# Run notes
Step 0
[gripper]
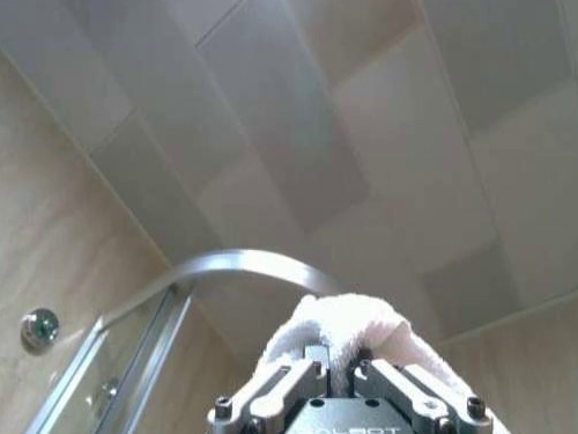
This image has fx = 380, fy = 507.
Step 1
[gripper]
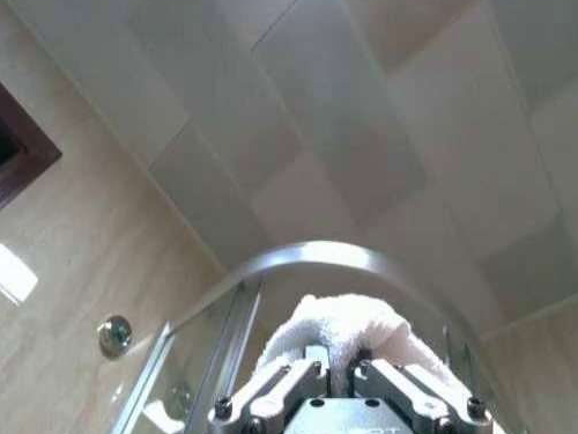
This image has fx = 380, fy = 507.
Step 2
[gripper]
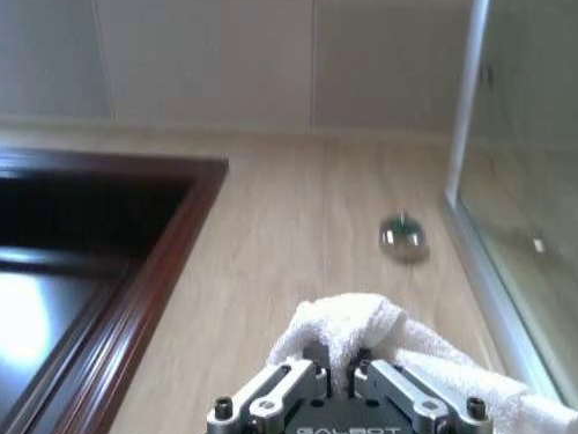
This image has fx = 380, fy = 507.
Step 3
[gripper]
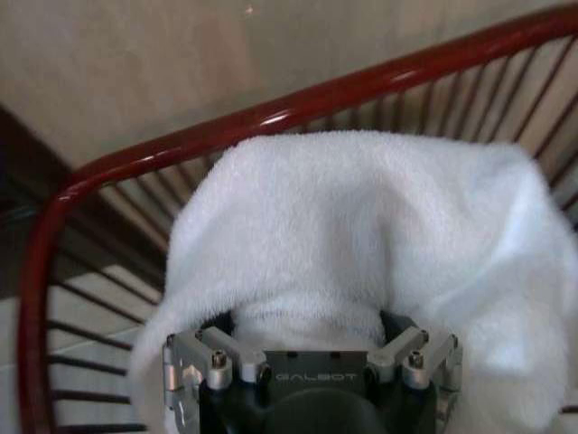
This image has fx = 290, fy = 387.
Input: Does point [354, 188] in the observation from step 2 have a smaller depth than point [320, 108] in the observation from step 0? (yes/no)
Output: yes
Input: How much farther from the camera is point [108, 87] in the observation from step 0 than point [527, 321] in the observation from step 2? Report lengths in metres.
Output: 0.83 metres
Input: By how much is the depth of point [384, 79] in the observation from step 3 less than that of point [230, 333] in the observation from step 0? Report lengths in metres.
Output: 1.55 metres
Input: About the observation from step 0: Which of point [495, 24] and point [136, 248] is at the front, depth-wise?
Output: point [495, 24]
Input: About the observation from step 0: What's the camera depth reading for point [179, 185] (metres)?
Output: 1.47 metres
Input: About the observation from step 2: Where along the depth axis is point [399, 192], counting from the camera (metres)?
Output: 0.90 metres
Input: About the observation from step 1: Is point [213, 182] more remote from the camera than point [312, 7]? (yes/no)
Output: yes
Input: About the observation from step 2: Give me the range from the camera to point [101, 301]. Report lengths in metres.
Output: 0.79 metres
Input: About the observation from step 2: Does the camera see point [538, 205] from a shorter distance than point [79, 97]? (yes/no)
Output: yes
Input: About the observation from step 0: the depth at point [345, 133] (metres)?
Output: 1.22 metres
